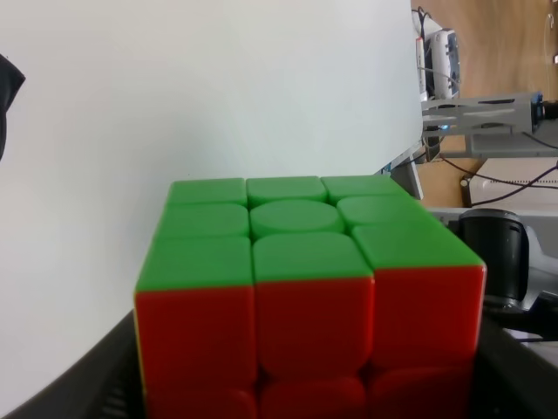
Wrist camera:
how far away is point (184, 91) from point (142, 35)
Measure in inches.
2.2 in.
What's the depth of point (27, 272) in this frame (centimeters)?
34.0 cm.
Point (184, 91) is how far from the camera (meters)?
0.441 m.
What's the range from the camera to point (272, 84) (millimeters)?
535 mm.
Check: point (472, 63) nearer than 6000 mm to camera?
Yes.
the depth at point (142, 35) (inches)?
15.9 in.
